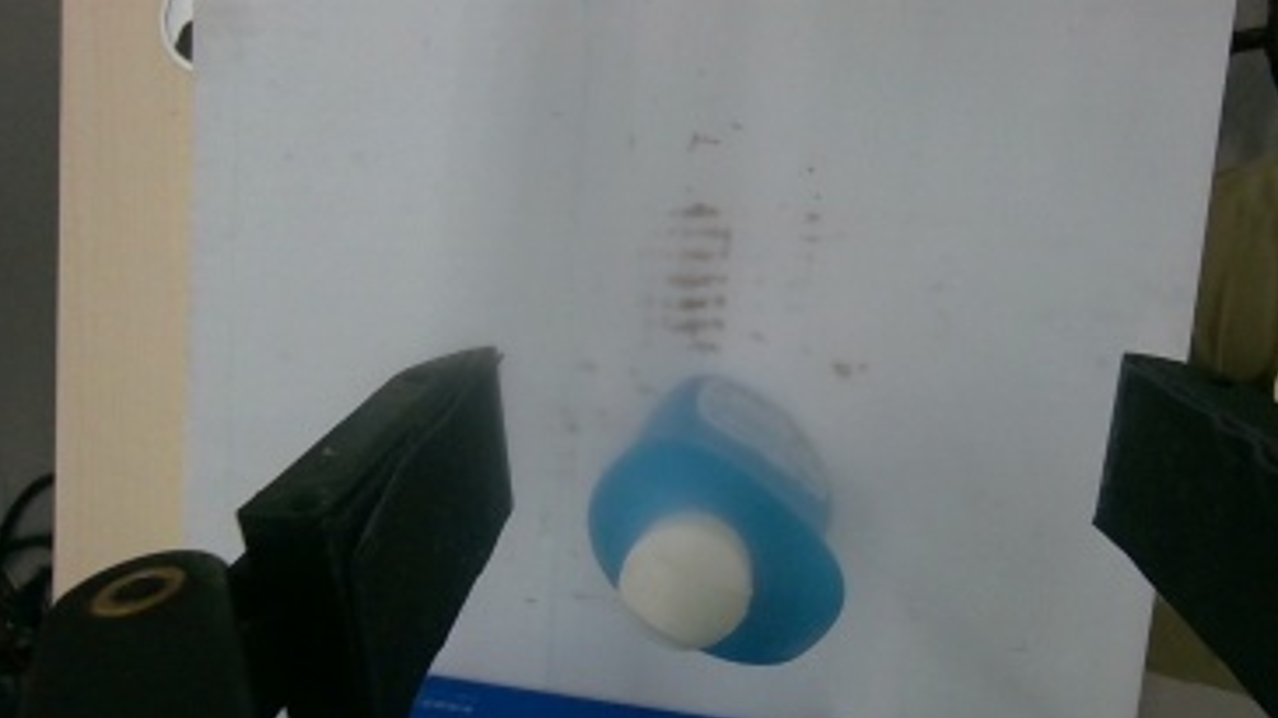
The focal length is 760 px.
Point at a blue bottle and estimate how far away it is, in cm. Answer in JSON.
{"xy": [709, 506], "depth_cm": 20.5}
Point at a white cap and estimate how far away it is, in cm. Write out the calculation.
Position in the image: (684, 572)
Edges: (642, 536), (740, 620)
Apparent size = √((740 − 642)² + (620 − 536)²) = 129 px
Real size ≈ 3.3 cm
Depth = focal length × real size / apparent size = 760 × 3.3 / 129 = 19.4 cm
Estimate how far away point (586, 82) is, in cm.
37.2
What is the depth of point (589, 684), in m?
0.393
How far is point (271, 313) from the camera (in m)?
0.392
